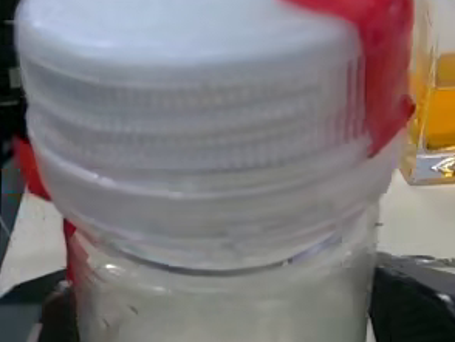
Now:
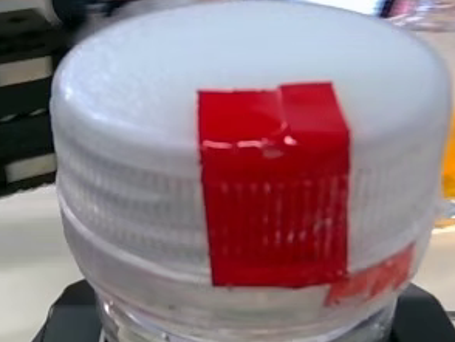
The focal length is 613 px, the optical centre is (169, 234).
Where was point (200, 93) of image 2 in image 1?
moved
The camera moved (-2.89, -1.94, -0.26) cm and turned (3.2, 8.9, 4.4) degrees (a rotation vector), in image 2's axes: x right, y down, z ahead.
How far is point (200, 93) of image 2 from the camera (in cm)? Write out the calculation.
In image 1: it moved, so can't triangulate
Depth ≈ 5.7 cm
